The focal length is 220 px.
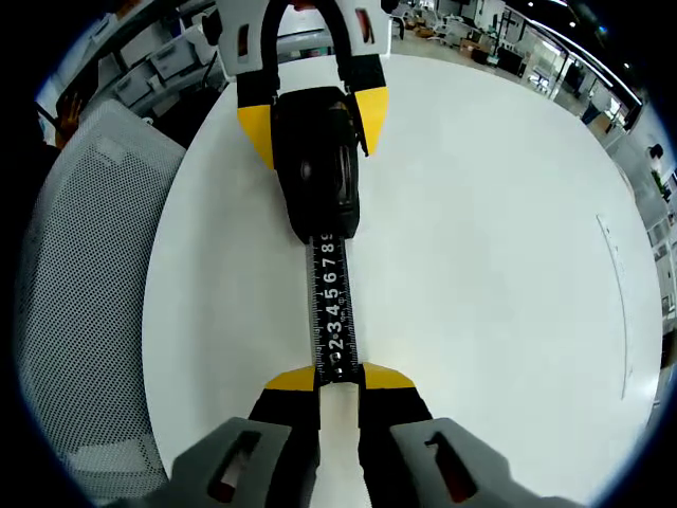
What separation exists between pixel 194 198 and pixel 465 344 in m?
0.27

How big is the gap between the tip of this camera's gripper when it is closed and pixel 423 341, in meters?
0.05

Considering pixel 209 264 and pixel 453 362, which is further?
pixel 209 264

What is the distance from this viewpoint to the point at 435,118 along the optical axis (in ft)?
0.69

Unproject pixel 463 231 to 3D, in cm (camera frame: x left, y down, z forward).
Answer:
(-9.5, -2.4, 15.4)

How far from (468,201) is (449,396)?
0.15 meters

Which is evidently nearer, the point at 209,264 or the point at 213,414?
the point at 213,414

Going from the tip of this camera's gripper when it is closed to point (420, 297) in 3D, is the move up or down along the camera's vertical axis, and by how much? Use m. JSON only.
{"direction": "up", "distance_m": 0.039}

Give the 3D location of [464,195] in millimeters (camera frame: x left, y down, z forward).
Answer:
(-107, -58, 166)

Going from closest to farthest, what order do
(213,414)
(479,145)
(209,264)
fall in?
(213,414) < (209,264) < (479,145)

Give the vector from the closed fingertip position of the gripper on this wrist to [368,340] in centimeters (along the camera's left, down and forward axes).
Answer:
(-1.3, -1.4, 0.5)

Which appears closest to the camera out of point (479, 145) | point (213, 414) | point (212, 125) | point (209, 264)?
point (213, 414)

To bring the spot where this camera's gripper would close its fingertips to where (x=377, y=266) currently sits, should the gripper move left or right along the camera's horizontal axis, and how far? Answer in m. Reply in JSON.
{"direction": "right", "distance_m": 0.020}

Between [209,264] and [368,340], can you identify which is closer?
[368,340]

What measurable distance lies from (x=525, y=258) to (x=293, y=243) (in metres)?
0.19

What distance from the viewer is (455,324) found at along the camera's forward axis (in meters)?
0.13

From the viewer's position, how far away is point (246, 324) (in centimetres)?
13.7

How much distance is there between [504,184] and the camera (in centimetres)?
17.1

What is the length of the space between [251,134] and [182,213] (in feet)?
0.41

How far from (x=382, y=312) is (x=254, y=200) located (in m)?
0.14

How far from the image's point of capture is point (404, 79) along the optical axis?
0.25m

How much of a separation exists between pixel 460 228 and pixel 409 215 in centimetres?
4.2

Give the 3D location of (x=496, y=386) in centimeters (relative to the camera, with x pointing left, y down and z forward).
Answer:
(-10.9, 8.8, 11.1)

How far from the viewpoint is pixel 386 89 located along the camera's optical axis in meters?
0.10

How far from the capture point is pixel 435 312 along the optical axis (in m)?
0.13

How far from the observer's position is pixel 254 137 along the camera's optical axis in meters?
0.11

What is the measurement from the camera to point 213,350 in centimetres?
13.1
